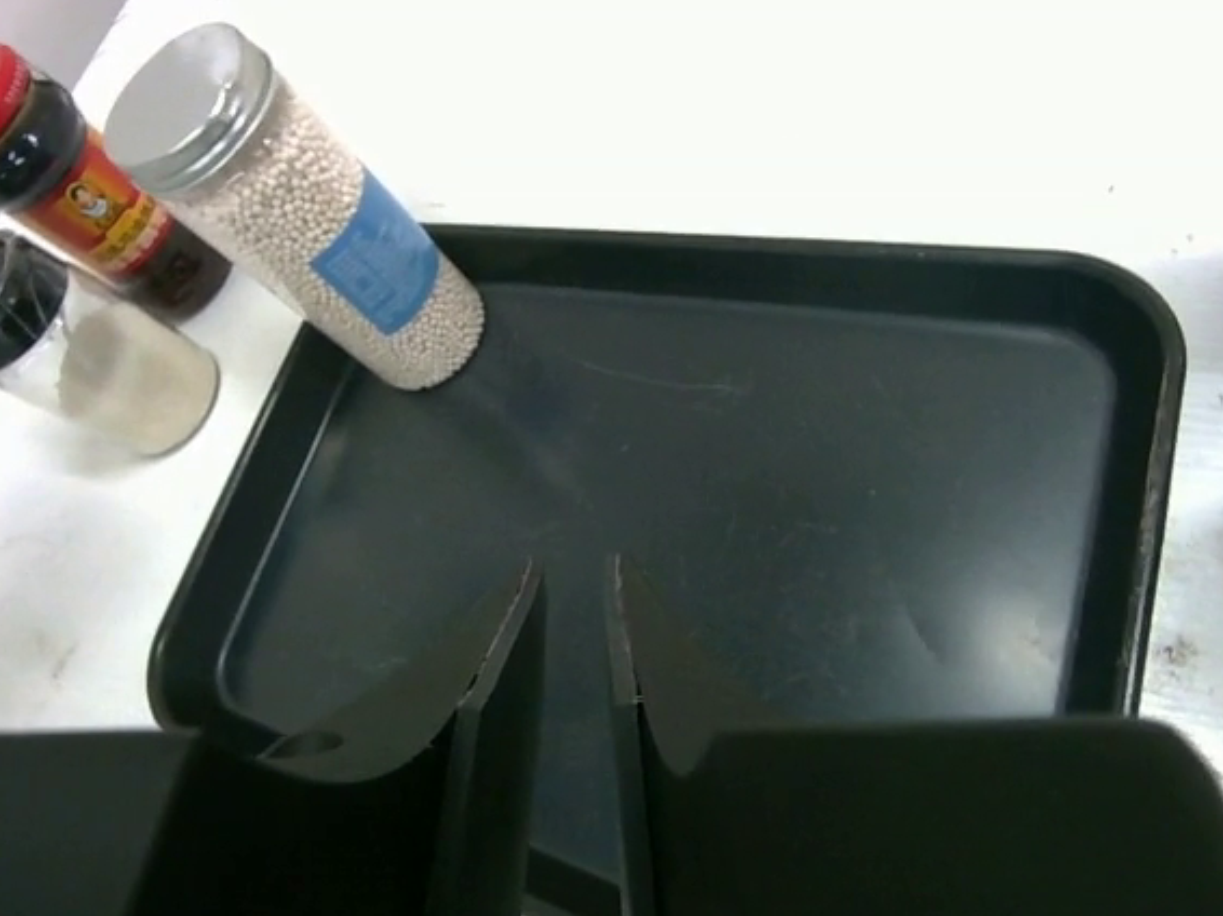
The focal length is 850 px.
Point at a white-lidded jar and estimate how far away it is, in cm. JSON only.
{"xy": [206, 126], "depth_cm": 24.9}
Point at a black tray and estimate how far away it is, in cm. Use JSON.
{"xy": [884, 461], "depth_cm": 28.5}
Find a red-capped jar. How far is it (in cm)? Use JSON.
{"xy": [5, 130], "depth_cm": 36.1}
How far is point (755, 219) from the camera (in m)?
0.345
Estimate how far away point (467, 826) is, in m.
0.073
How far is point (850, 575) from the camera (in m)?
0.275
